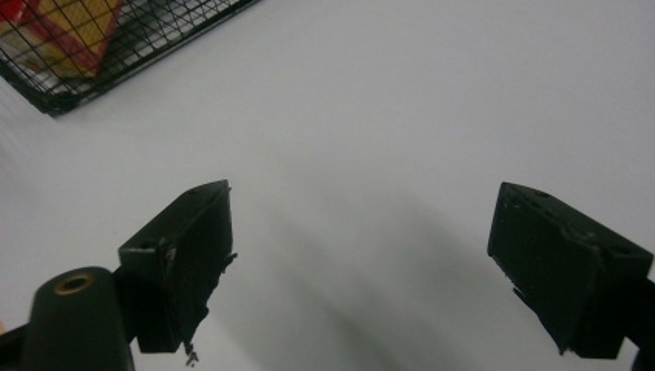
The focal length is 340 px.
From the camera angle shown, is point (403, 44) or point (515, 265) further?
point (403, 44)

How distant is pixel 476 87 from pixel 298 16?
160 mm

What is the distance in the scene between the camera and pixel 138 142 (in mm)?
216

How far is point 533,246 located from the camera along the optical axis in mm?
77

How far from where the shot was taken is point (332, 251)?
0.555 ft

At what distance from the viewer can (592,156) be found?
0.20 meters

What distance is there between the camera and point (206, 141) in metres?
0.21

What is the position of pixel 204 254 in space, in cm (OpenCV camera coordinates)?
(-2.5, 1.4, 6.8)

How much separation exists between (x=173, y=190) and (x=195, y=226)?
14.4 cm

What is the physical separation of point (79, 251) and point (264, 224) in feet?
0.32

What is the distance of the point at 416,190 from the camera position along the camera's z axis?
187 millimetres

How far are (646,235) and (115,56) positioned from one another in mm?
364

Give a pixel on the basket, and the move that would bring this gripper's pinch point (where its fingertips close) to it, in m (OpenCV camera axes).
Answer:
[132, 53], offset (-0.164, -0.111, 0.152)

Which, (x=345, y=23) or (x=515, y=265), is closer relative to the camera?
(x=515, y=265)

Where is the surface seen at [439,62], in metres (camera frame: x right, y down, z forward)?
(0.083, -0.090, 0.247)

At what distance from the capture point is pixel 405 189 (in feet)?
0.62

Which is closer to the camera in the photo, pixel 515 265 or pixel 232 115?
pixel 515 265

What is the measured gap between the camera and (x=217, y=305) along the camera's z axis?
0.514 feet
